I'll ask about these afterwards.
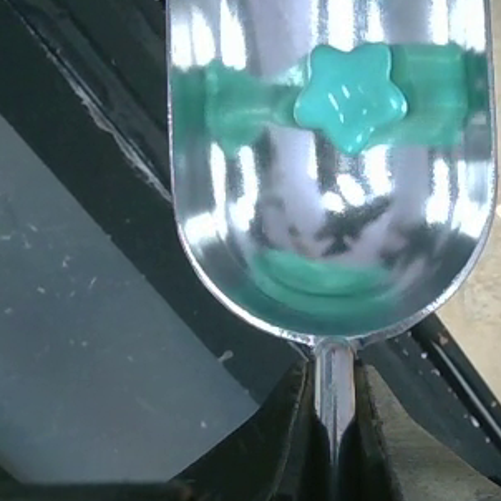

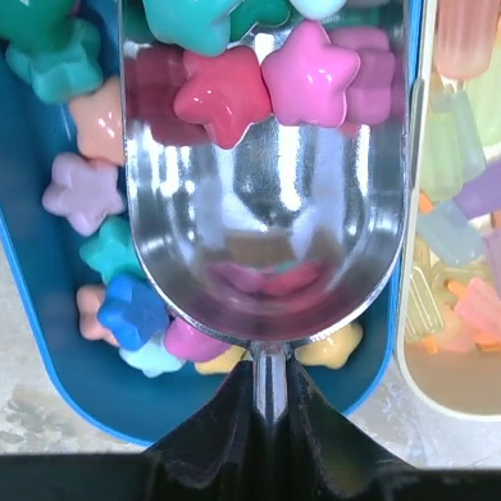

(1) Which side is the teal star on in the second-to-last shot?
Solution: Right
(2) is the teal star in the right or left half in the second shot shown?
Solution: Left
